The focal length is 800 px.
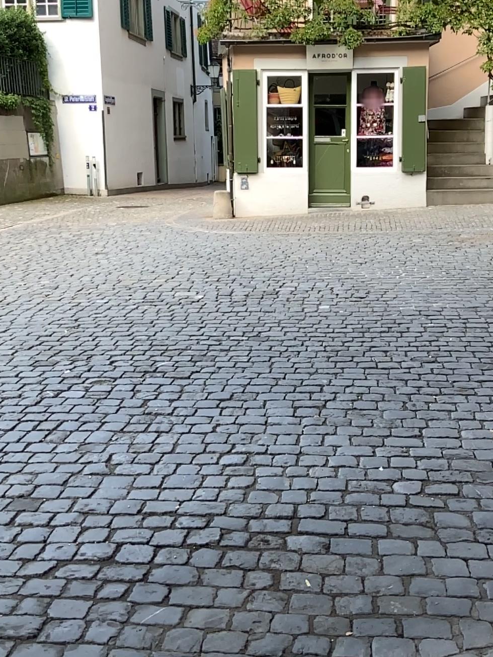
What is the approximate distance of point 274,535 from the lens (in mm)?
3210

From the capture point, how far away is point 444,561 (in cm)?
297

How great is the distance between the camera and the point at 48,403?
15.7 feet

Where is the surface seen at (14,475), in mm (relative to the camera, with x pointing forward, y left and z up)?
(3849, 1079, -679)

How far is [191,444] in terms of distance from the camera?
4101mm

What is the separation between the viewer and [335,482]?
11.9ft

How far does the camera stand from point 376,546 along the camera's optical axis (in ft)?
10.2

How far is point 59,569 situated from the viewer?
3022 mm

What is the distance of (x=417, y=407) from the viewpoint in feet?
14.6

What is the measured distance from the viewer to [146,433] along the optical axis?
4.27m

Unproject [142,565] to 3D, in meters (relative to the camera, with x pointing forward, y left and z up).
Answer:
(3.03, 0.38, -0.87)

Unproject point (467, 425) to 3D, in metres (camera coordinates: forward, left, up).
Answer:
(4.16, -1.15, -0.51)
